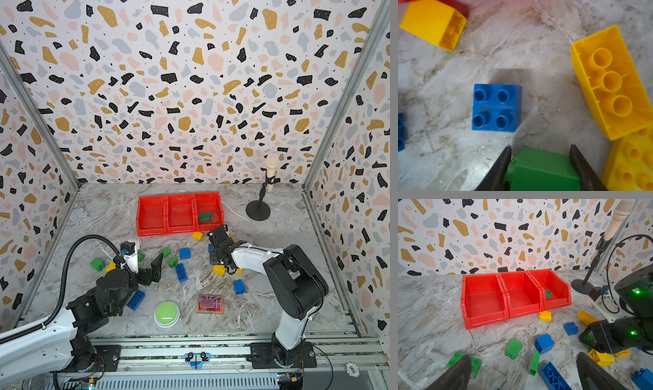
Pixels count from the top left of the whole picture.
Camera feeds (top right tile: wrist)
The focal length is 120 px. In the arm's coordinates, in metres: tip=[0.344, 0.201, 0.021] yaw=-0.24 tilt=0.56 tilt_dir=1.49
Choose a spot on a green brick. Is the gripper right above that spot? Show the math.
Green brick: pixel (542, 170)
Going straight down, the gripper lands at: (538, 151)
Error right in the picture ≈ 0.004 m
Error up in the picture ≈ 0.000 m
Picture right, in the arm's axes = (cos(yaw), sin(yaw)) = (cos(-0.24), sin(-0.24)) = (0.971, -0.238)
Picture up, in the arm's axes = (-sin(yaw), cos(yaw)) = (0.238, 0.971)
Move = error right × picture right + error up × picture up = 0.004 × (0.971, -0.238) + 0.000 × (0.238, 0.971) = (0.004, -0.001) m
New position = tip + move = (0.344, 0.201) + (0.004, -0.001) = (0.348, 0.200) m
Distance to move = √(0.004² + (-0.001)²) = 0.004 m
Lined up (within 0.02 m)? 0.004 < 0.02, so yes
